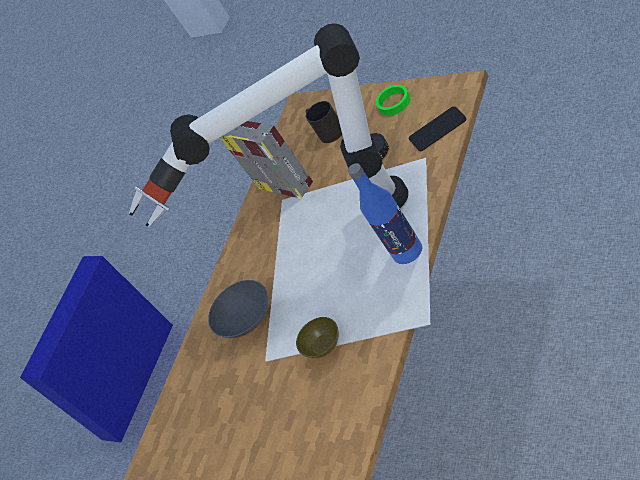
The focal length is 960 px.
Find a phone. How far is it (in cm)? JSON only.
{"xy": [437, 128], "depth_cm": 245.4}
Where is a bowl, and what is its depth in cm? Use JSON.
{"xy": [317, 338], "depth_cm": 220.9}
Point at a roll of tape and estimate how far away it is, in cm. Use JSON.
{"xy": [398, 106], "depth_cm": 255.7}
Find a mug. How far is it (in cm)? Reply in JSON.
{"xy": [324, 121], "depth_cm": 257.0}
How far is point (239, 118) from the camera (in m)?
2.142
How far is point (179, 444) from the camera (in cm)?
221.2
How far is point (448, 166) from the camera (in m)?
2.366
